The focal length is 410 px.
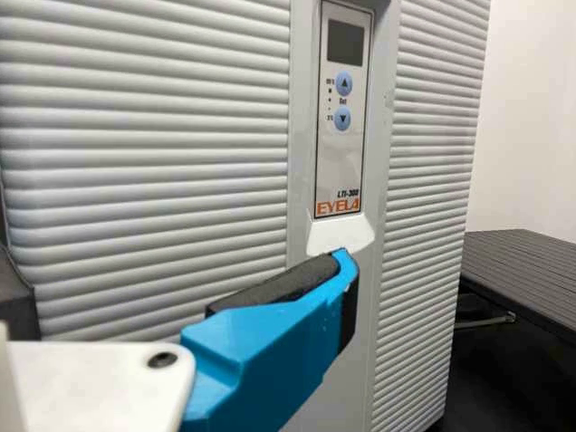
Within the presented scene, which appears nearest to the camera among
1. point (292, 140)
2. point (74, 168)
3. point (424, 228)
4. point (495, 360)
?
point (74, 168)

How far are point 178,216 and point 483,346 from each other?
0.468 metres

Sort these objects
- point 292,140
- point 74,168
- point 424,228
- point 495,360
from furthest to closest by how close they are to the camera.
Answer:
point 495,360, point 424,228, point 292,140, point 74,168

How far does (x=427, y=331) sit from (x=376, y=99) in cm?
18.3

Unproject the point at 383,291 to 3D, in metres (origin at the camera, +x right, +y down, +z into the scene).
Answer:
(0.063, 0.049, 0.269)

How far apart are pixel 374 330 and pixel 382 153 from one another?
0.115 m

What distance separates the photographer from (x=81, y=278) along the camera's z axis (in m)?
0.156

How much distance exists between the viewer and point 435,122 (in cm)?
27.2

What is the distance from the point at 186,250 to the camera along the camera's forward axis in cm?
17.8

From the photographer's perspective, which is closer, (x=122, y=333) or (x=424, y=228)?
(x=122, y=333)

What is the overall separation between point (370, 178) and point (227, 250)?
100 mm

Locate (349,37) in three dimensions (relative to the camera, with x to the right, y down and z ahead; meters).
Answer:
(0.032, -0.093, 0.214)

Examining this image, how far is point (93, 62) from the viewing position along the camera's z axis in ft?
0.476

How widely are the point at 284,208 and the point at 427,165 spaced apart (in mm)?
122

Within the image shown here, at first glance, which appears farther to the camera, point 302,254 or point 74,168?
point 302,254

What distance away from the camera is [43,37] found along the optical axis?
5.33 inches

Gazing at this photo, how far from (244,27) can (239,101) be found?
31 millimetres

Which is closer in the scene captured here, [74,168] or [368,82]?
[74,168]

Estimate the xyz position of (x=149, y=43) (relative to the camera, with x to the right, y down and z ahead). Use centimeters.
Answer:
(-5.2, -6.5, 15.5)

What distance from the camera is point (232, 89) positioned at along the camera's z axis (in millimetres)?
178

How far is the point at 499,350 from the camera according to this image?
496 mm

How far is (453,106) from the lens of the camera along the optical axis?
280 millimetres

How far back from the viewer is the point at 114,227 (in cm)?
15.9
